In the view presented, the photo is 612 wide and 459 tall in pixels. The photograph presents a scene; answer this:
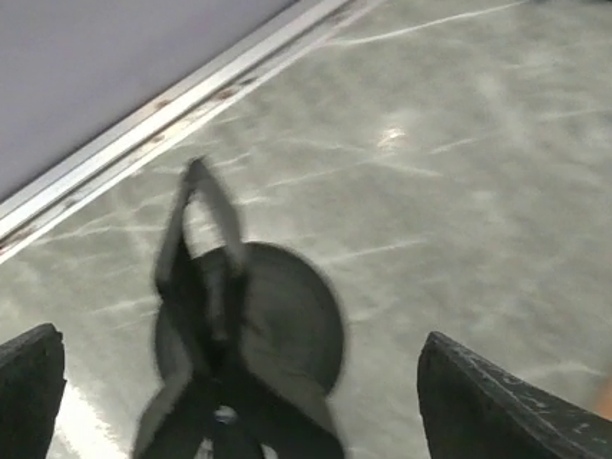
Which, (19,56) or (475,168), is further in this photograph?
(475,168)

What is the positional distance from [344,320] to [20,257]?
0.633ft

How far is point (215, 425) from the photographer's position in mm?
138

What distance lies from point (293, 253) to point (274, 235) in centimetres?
1.5

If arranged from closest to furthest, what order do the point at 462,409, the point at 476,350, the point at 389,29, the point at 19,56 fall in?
the point at 462,409
the point at 19,56
the point at 476,350
the point at 389,29

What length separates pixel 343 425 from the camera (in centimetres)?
34.7

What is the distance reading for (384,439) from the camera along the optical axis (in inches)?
13.67

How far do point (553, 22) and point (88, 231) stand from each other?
0.31 metres

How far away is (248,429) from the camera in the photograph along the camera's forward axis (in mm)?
140

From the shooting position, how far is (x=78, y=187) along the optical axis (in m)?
0.37

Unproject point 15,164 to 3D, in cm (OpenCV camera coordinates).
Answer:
(-17.6, -3.9, 36.6)

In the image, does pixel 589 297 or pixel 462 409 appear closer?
pixel 462 409

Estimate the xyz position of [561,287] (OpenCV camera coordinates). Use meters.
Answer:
(0.148, 0.034, 0.368)

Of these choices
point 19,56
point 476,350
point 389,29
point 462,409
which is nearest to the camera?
point 462,409

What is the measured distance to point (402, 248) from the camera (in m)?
0.37

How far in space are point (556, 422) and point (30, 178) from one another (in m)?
0.36

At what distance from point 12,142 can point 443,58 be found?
0.849 feet

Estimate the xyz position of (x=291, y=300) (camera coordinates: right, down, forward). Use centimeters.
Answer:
(-0.9, 4.0, 34.5)

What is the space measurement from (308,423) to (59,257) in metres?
0.26

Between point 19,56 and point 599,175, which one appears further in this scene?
point 599,175

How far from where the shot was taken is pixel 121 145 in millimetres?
377

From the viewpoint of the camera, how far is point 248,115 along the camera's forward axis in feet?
1.23

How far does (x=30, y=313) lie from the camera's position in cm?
34.7
